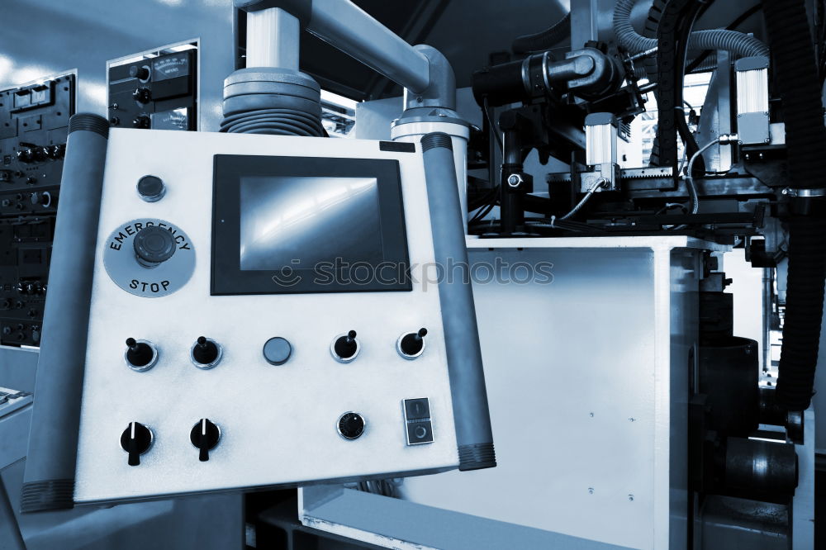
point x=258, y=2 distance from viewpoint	89.1 centimeters.
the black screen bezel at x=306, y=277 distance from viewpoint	81.3 centimeters.
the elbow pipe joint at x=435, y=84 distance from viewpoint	120.4 centimeters.
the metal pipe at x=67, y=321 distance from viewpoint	72.3 centimeters.
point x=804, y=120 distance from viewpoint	127.8 centimeters.
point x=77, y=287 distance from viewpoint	73.5 centimeters.
